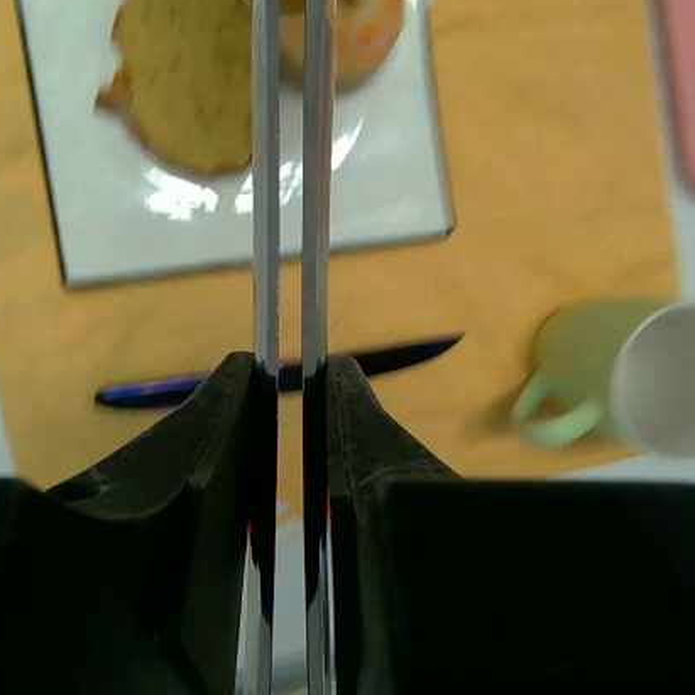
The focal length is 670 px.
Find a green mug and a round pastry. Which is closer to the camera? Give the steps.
Green mug: at (646, 372), depth ≈ 37.4 cm
Round pastry: at (181, 31), depth ≈ 33.4 cm
Depths: 33.4 < 37.4
Closer: round pastry
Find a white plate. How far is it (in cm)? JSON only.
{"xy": [132, 220], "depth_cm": 35.7}
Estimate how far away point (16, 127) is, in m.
0.347
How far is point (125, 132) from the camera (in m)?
0.354
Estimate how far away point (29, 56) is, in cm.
34.4
